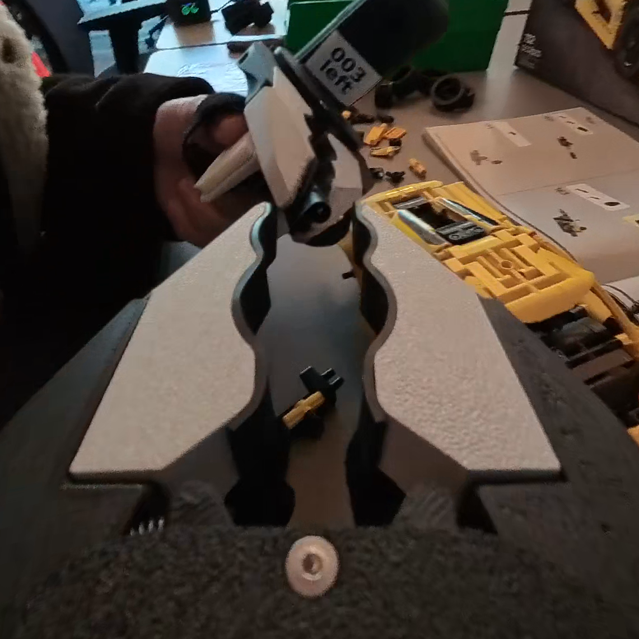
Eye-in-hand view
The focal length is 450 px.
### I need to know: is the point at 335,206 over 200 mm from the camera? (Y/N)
N

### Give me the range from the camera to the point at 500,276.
Its depth is about 23.3 cm.

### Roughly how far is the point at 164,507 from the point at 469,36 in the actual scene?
It comes to 66.0 cm.

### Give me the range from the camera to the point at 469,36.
Approximately 54.4 cm.

